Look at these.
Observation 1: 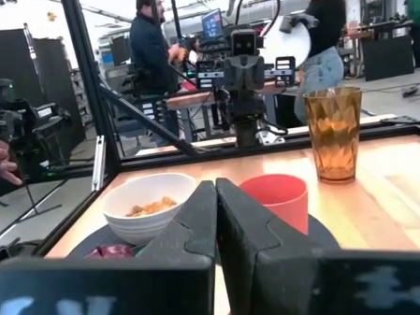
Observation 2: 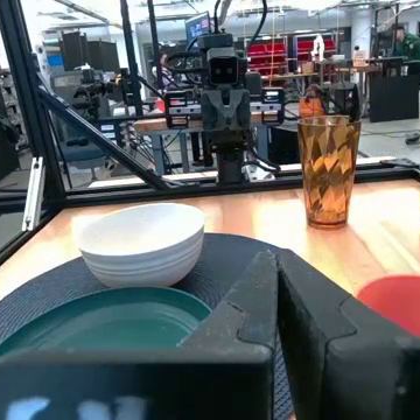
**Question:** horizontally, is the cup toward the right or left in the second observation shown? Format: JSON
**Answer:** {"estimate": "right"}

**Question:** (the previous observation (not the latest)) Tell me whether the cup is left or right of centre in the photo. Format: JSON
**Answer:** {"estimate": "right"}

